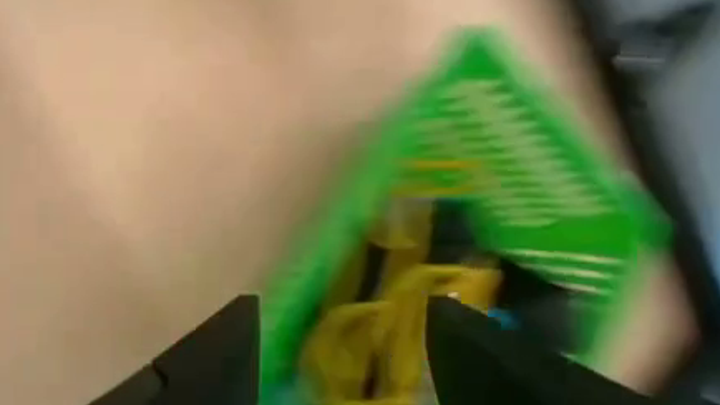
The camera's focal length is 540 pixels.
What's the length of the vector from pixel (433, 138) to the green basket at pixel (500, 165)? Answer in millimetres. 28 millimetres.
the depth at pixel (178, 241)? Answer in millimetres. 179 millimetres.
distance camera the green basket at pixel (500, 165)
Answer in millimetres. 222 millimetres.
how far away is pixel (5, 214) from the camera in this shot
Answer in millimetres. 152 millimetres.
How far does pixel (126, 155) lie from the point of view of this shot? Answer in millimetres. 173 millimetres.
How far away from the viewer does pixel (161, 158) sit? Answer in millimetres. 179 millimetres.
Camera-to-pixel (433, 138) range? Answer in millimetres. 223 millimetres.
